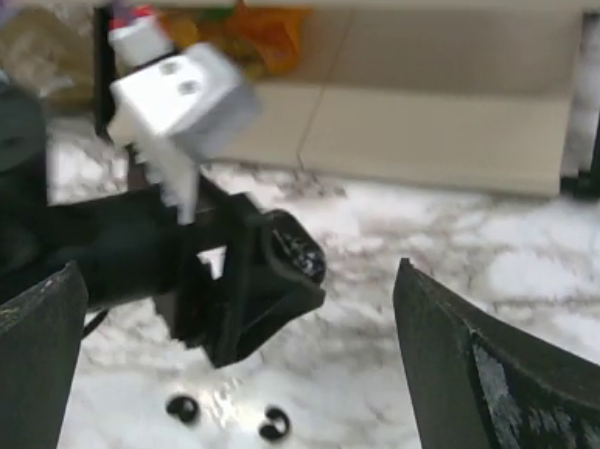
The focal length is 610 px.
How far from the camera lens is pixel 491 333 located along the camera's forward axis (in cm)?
10.3

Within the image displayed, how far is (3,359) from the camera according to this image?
0.101 metres

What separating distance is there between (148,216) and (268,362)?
25.9 centimetres

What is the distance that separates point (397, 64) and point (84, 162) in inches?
14.35

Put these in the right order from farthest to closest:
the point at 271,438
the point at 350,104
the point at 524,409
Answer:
1. the point at 350,104
2. the point at 271,438
3. the point at 524,409

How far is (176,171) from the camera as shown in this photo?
0.274 m

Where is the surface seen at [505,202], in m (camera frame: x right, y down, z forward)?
(0.177, -0.019, 0.538)

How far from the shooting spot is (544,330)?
477 millimetres

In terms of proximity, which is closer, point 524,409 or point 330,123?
point 524,409

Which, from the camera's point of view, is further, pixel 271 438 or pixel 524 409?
pixel 271 438

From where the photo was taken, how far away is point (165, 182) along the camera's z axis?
0.286 meters

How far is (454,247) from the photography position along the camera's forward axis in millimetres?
528

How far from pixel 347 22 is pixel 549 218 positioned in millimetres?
301

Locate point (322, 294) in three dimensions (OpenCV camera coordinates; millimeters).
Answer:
(13, 42, 368)

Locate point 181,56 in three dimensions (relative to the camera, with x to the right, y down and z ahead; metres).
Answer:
(-0.050, -0.070, 0.251)

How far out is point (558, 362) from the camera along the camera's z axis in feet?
0.298

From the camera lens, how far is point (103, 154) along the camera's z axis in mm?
687

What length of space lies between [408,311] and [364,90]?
1.623 feet

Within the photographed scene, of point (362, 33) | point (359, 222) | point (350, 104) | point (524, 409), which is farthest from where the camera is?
point (362, 33)

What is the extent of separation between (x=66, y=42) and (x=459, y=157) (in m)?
0.516

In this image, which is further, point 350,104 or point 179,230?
point 350,104

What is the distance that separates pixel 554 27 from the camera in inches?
23.17

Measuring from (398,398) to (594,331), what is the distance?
0.503 ft
